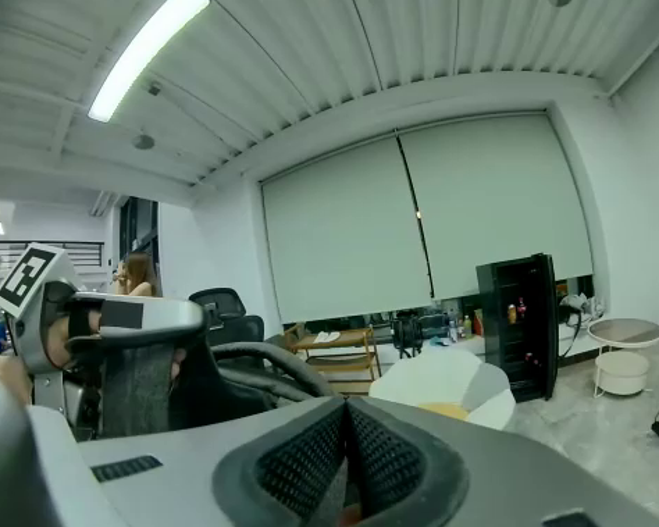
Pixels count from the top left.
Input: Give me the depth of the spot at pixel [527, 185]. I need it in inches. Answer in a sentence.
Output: From where the picture was taken, the spot at pixel [527, 185] is about 58.2 in away.
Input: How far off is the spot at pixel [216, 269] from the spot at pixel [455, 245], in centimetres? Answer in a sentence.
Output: Going straight from the spot at pixel [455, 245] to the spot at pixel [216, 269] covers 279.3 cm.
